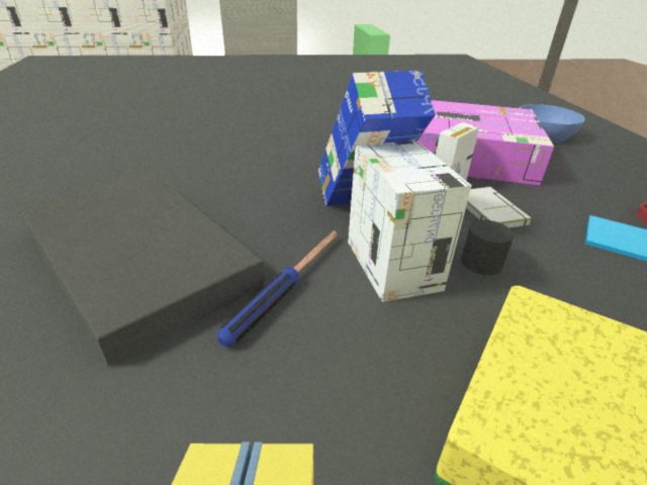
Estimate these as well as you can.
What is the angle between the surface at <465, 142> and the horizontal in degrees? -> about 90 degrees
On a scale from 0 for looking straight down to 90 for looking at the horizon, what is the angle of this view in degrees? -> about 55 degrees
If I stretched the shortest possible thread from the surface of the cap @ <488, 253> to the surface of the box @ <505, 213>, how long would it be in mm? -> about 34 mm
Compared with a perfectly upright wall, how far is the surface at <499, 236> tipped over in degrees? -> about 89 degrees
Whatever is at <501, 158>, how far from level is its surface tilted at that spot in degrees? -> about 90 degrees
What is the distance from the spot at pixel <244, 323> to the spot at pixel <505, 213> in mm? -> about 245 mm
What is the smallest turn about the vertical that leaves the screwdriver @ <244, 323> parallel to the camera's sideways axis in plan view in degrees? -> about 60 degrees
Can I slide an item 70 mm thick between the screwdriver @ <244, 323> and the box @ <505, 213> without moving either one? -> yes
